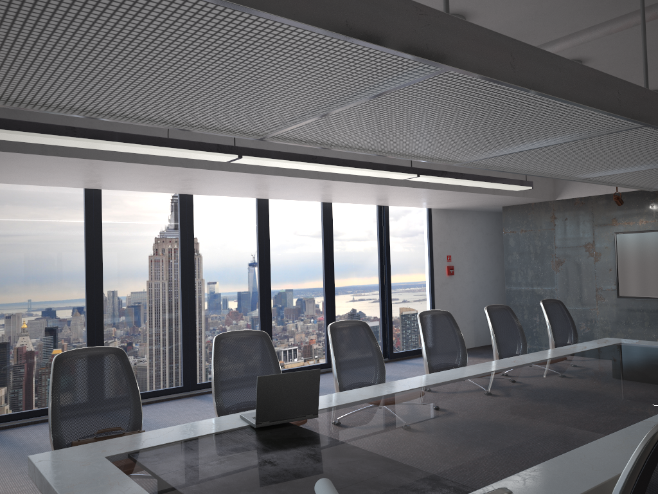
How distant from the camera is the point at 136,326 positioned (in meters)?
6.89

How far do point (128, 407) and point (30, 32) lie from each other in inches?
85.3

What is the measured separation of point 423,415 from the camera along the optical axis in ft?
10.4

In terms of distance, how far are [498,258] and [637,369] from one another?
23.1ft

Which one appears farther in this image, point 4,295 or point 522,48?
point 4,295

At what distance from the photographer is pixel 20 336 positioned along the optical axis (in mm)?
6124

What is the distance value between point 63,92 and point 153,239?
4.94 meters

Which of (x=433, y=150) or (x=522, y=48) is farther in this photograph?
(x=433, y=150)

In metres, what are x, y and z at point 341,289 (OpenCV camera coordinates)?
(0.20, 0.67, 8.87)

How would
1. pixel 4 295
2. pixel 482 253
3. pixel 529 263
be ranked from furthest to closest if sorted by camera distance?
pixel 482 253 → pixel 529 263 → pixel 4 295

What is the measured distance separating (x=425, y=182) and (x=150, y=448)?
531 centimetres

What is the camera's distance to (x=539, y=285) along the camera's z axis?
9370mm

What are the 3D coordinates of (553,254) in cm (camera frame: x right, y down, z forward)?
(361, 12, 917)

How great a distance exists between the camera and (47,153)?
457 centimetres

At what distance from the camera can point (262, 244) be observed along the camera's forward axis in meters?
8.01

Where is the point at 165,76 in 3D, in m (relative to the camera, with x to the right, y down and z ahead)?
(-0.61, -0.64, 2.13)

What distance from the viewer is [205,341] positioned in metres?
7.43

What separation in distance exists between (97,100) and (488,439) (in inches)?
91.6

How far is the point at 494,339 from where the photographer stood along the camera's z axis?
5296 mm

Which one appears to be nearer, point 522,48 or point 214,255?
point 522,48

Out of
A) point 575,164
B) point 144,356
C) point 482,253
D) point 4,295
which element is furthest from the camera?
point 482,253

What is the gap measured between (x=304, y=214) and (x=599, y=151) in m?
5.13

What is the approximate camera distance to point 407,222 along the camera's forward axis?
9.75m
